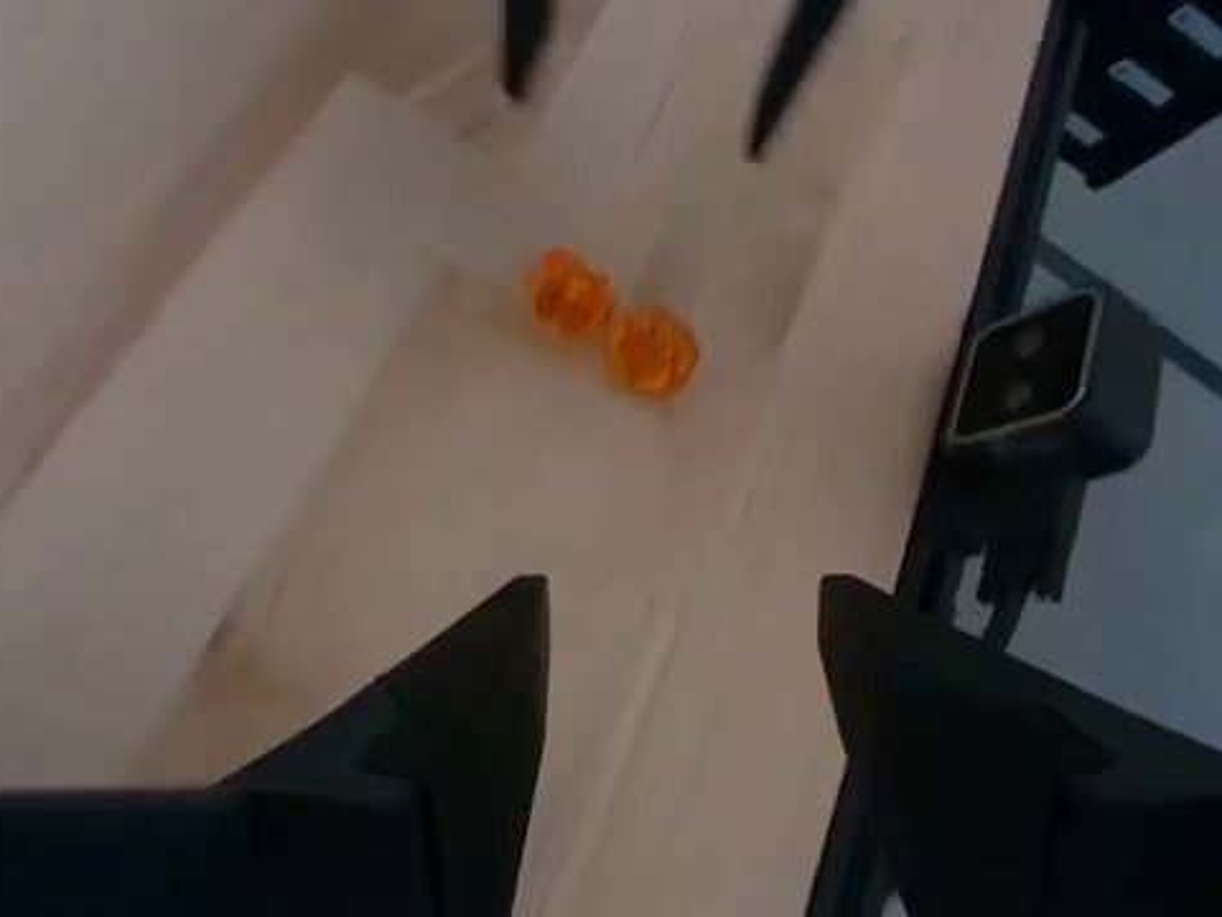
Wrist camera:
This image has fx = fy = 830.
Need depth of the orange pumpkin located at (650, 334) from the camera. I need it in centimeters. Tell me briefly.
It's about 22cm away.

